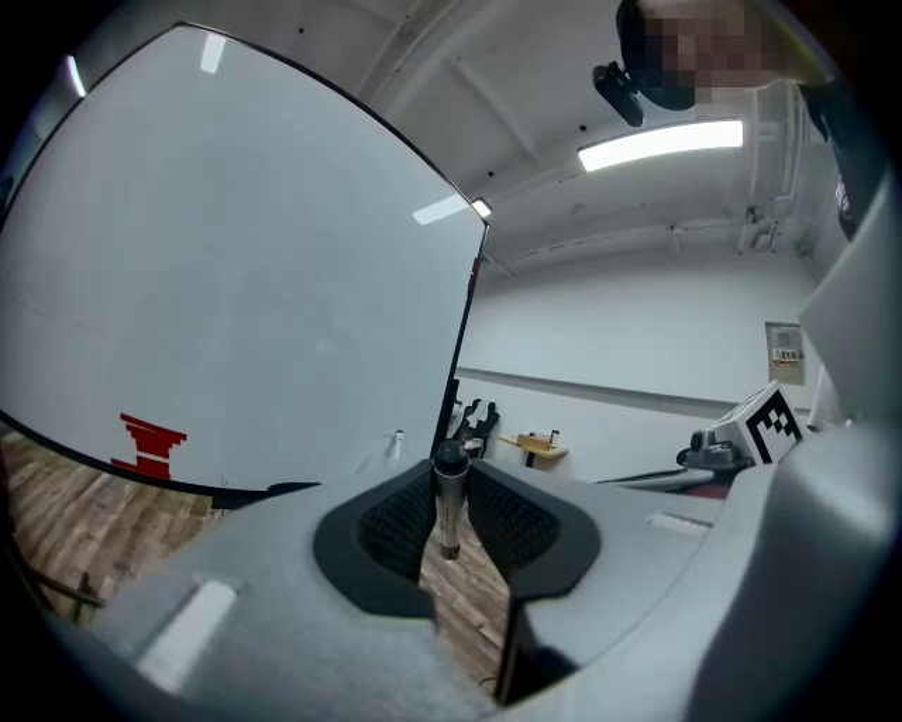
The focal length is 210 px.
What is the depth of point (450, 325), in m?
0.611
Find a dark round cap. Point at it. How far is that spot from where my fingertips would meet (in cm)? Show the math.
Where the fingertips would meet: at (464, 455), depth ≈ 11.0 cm
Dark round cap: at (448, 460), depth ≈ 8.0 cm
Forward = object depth − fingertip depth = 8.0 − 11.0 = -3.0 cm
Right of the fingertips ≈ -0.8 cm
Down from the fingertips ≈ -1.2 cm
Total distance = √(forward² + right² + down²) = √((-3.0)² + (-0.8)² + (-1.2)²) = 3.3 cm
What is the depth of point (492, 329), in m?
3.311
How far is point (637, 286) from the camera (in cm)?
190.4
